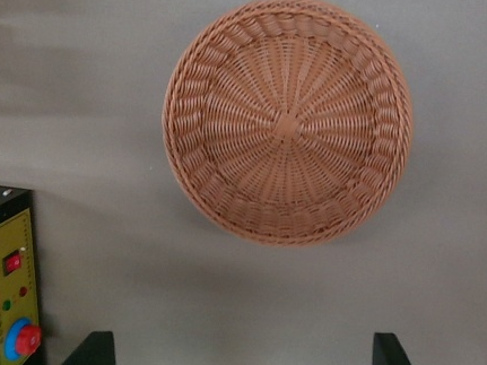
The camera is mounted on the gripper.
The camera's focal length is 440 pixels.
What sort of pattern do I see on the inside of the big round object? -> Woven strands radiate outward from a small central disc, like spokes.
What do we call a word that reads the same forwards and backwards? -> A palindrome
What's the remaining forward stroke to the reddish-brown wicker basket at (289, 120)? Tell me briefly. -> Around 16.2 in forward.
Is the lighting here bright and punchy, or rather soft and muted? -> Soft and muted
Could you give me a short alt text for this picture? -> An empty round wicker basket on a plain grey surface, with part of a yellow control box at the left edge.
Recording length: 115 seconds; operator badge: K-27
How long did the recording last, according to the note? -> 115 seconds
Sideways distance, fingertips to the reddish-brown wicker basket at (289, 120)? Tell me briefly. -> 1.1 in to the right, roughly.
